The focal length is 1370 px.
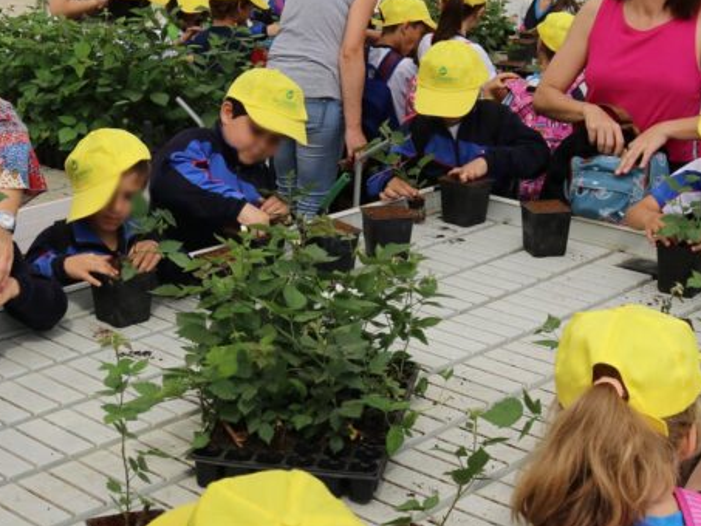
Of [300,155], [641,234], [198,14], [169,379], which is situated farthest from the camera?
[198,14]

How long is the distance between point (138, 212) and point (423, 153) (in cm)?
202

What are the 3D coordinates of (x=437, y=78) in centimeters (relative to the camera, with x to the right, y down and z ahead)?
(33, -70, 516)

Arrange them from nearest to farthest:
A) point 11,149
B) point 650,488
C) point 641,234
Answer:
1. point 650,488
2. point 11,149
3. point 641,234

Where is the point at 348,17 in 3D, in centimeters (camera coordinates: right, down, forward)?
(-1, -97, 542)

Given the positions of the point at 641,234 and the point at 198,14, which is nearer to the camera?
the point at 641,234

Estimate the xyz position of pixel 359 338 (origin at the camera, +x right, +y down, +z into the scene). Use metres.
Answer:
(0.02, 0.16, 2.96)

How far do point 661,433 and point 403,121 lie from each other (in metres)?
3.79

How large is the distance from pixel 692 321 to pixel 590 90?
119 centimetres

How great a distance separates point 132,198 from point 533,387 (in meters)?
1.21

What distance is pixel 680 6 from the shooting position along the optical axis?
175 inches

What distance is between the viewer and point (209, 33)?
6.41m

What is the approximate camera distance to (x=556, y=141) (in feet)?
18.7

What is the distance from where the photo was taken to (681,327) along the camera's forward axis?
233 centimetres

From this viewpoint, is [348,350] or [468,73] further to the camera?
[468,73]

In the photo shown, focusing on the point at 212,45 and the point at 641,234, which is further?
the point at 212,45

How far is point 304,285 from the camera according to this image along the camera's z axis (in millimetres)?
3046

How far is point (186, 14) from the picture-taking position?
731 centimetres

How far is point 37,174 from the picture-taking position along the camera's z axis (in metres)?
3.74

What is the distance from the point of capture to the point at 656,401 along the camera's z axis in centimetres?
220

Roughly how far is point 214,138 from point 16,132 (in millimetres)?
911

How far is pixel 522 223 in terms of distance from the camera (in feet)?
15.0

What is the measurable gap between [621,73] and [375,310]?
190 centimetres
